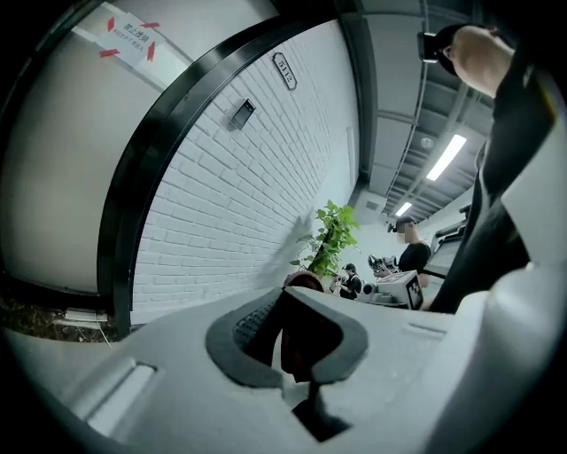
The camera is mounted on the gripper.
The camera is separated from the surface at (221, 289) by 0.91m.
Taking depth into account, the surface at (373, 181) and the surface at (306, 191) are 2.94m apart.
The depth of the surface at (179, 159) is 0.42m.
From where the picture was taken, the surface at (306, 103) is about 0.82m away.
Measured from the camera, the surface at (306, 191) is 1.36m away.
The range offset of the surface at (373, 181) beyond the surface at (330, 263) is 1.62m.
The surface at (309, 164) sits 1.20m from the camera.
